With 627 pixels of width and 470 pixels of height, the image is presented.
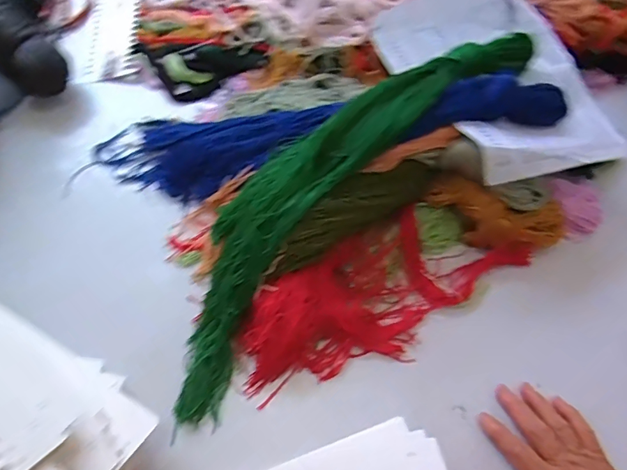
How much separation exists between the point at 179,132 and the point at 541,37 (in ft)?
1.522

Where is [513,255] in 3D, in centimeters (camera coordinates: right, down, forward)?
(22.7, 2.4, 51.4)

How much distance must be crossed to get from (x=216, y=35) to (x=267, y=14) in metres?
0.076

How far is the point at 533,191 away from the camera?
1.568 ft

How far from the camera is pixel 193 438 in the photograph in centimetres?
43.0

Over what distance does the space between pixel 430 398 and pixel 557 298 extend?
0.190m

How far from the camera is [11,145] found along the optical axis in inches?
22.85

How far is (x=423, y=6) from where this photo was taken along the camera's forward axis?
59.3 centimetres

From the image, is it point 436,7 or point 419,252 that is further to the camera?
point 436,7

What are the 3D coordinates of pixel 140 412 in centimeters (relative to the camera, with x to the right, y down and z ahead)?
(-15.4, 15.8, 40.1)

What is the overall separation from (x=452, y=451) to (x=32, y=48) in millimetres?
669

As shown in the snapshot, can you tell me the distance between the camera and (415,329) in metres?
0.473

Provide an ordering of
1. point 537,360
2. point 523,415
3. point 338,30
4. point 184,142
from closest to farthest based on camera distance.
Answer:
point 523,415
point 537,360
point 184,142
point 338,30

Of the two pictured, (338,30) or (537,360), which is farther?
(338,30)

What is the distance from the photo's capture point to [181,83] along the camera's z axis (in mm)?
635

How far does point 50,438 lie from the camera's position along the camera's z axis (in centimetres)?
31.9

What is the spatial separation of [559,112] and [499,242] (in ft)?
0.511

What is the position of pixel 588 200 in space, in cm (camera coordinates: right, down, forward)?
(32.3, -4.0, 53.0)

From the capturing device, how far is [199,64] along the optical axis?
2.081 ft

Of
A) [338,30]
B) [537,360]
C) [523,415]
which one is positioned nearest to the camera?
[523,415]

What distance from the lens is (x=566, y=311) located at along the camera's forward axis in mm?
498

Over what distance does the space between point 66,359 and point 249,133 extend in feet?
0.972
